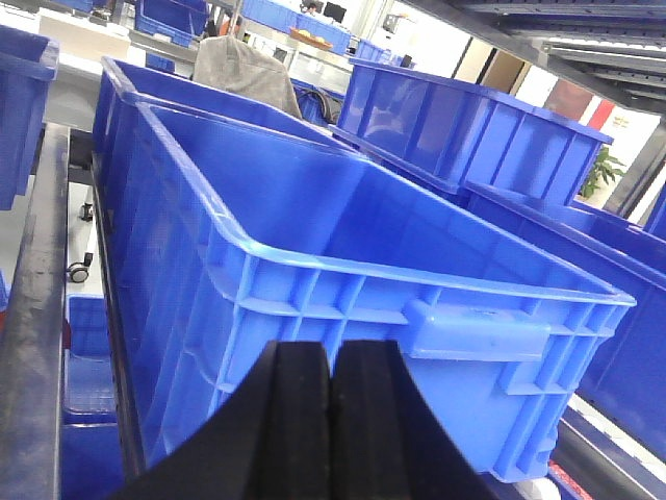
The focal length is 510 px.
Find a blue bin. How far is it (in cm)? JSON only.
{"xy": [239, 252], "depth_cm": 23.7}
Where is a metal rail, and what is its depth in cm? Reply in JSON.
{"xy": [31, 339], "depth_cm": 33.2}
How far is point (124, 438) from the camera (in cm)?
34.7
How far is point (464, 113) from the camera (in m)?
0.823
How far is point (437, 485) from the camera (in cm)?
7.0
